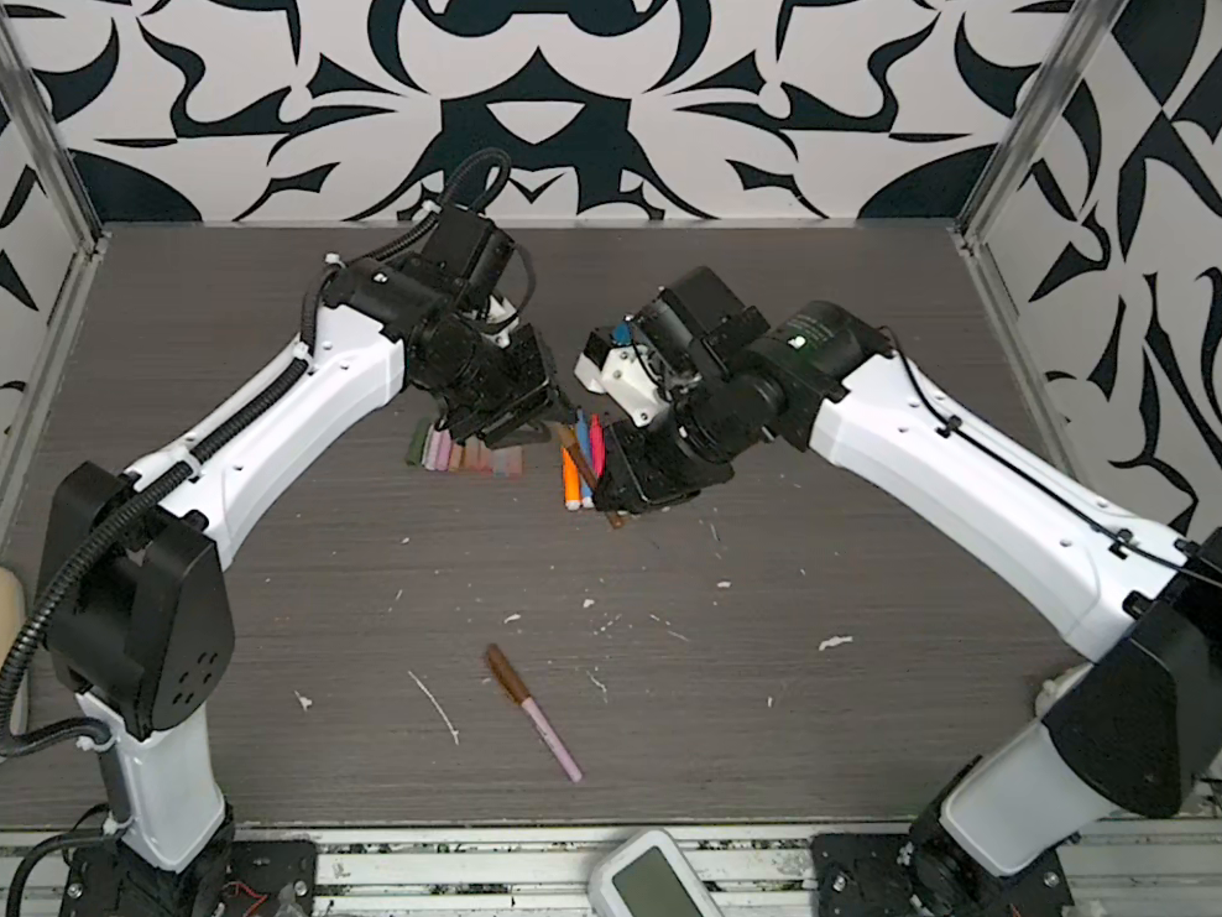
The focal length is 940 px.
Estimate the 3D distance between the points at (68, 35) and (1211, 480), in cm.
125.6
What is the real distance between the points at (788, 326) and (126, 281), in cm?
93.8
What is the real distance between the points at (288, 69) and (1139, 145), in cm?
92.4
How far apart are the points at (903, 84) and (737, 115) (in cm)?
19.2
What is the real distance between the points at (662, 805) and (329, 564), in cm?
38.2
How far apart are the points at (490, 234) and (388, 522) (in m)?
0.405
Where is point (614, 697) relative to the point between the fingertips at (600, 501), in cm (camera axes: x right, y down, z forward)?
2.1, 19.2, 7.5
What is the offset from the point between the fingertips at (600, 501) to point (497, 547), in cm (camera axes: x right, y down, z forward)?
-8.4, 8.1, 17.8
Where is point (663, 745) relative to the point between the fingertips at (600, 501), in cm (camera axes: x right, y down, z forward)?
6.1, 22.3, 4.7
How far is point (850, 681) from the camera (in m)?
0.869
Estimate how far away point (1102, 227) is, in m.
1.032
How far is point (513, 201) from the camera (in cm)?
124.3
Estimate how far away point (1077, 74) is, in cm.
106.8
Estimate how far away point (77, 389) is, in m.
1.080
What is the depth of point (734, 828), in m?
0.787
